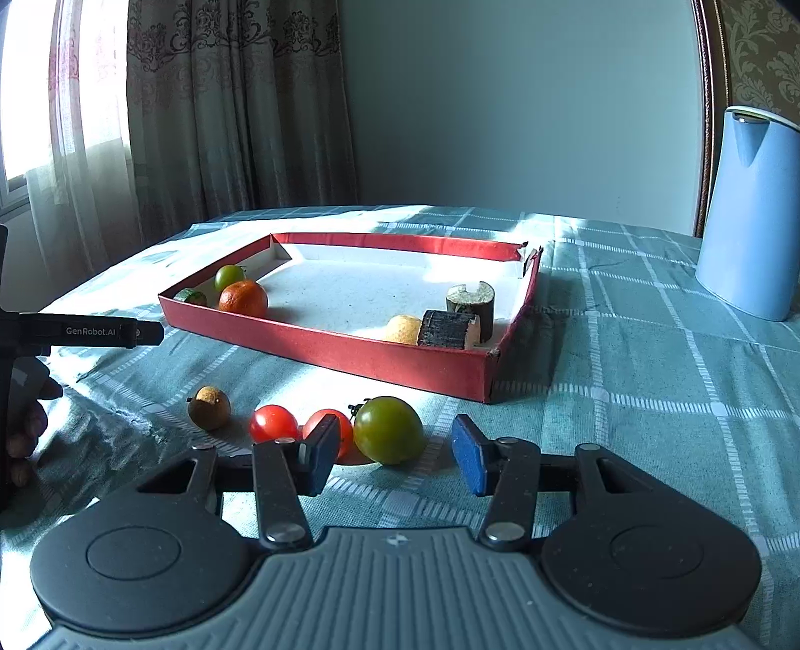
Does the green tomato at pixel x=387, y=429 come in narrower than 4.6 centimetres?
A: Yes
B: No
A
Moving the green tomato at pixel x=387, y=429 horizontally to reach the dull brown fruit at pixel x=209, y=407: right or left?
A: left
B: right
A
